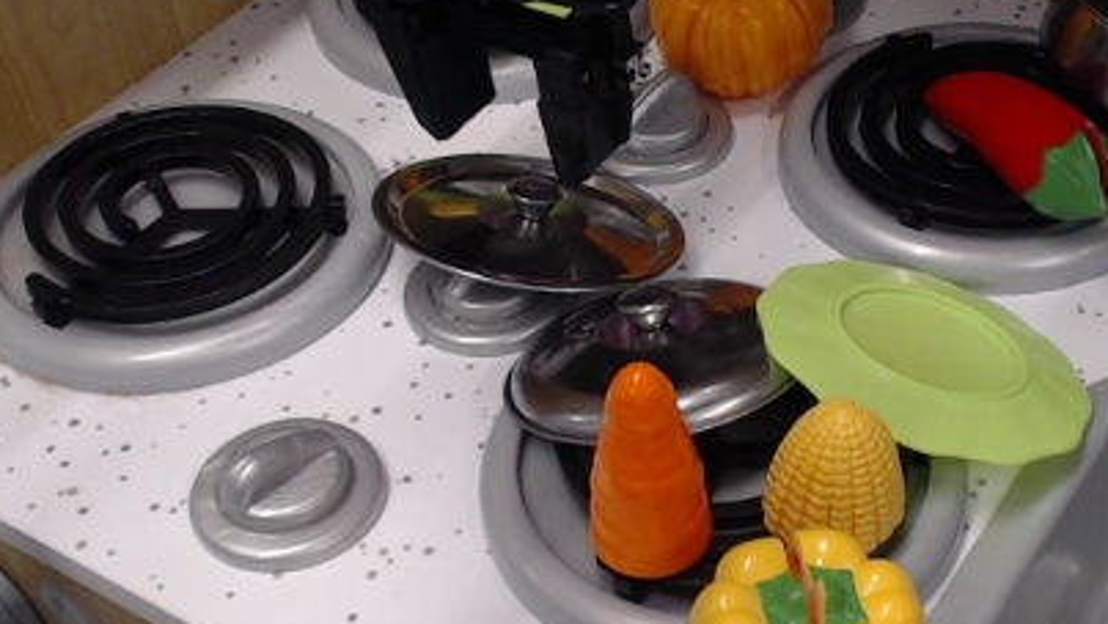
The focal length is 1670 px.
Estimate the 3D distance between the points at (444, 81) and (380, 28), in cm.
2.6
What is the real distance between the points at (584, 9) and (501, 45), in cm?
4.4
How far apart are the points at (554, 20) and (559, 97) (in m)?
0.024
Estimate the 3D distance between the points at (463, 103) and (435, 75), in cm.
1.7
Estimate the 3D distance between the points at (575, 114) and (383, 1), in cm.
7.0
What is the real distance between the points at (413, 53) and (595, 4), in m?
0.078
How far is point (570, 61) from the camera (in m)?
0.455
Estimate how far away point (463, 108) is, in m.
0.524
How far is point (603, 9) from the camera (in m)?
0.445
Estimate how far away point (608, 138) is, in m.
0.498
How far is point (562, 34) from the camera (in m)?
0.461
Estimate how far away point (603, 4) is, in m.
0.444
